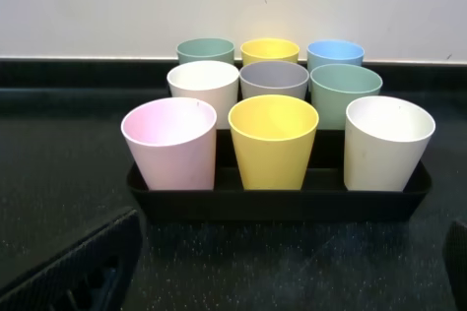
If I poke the black tray near 323,203 on its right side, will it slide toward the centre of the photo?
Answer: yes
Should the operator aim the camera further right or left to push the black tray near 323,203 out of the frame sooner?
Answer: left
From the camera's angle, does the yellow cup near 273,119 head right if it's pushed away from the pink cup near 167,127?
Answer: yes
